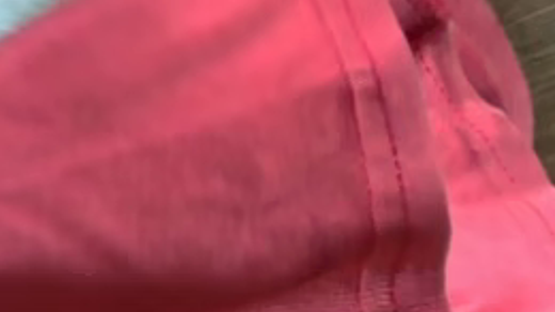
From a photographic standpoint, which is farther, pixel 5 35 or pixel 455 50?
pixel 5 35

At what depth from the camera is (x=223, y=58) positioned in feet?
0.569

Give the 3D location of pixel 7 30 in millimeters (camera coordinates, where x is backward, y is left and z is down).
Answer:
(-185, 67, -32)

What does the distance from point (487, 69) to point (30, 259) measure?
0.136 metres

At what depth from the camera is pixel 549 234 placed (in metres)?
0.168

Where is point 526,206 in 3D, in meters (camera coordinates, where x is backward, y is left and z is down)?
(-0.165, -0.062, 0.013)

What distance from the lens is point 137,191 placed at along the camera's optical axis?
0.633ft

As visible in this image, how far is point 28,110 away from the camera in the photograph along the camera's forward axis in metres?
0.193

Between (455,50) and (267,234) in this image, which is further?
(267,234)

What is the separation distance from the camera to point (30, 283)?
210 millimetres

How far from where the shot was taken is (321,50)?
16.4cm

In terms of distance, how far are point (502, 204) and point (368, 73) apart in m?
0.046

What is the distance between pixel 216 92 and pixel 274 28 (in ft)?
0.077

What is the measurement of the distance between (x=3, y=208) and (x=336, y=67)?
10.3cm

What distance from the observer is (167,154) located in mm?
187

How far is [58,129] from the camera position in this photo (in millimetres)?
193

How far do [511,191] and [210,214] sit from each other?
0.078 m

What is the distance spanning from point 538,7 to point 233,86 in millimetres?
77

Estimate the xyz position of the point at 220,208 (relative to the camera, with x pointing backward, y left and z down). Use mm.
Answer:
(-187, 14, 13)

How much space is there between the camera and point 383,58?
0.158 metres
